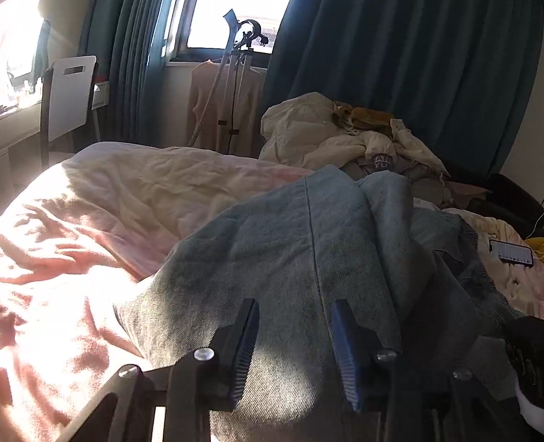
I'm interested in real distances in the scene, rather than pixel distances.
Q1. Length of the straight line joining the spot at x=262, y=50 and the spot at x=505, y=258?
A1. 153.2 cm.

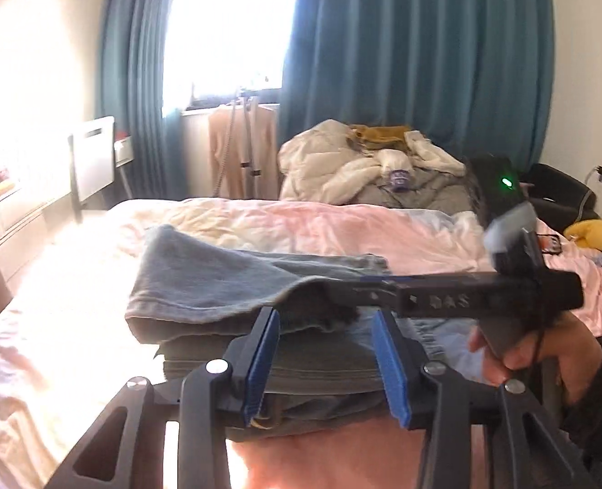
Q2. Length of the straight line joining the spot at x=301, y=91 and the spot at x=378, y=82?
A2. 42.9 cm.

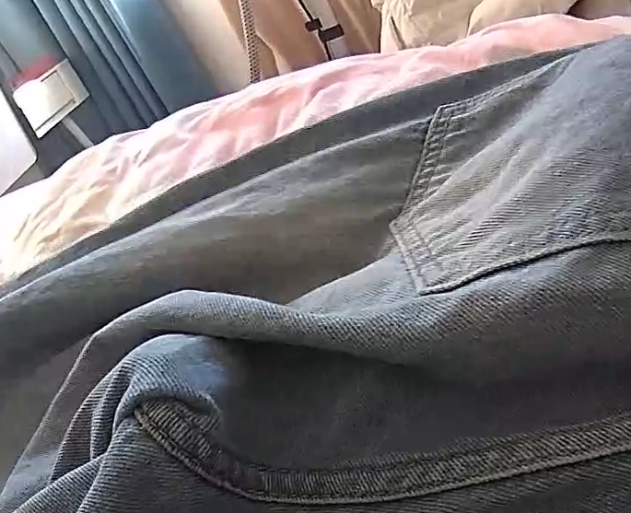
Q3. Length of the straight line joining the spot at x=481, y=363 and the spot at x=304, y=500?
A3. 5.6 cm.

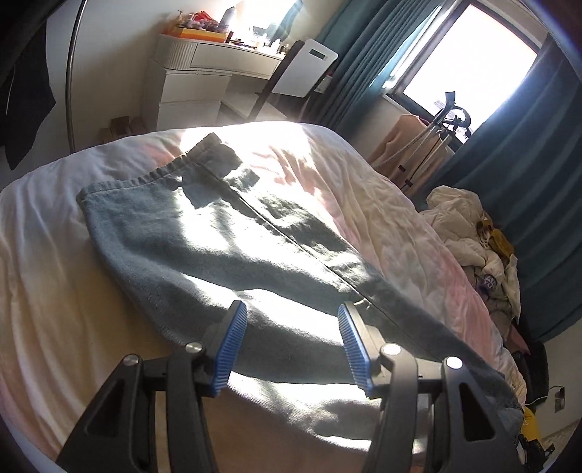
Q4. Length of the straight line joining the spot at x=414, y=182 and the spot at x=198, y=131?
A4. 130.3 cm.

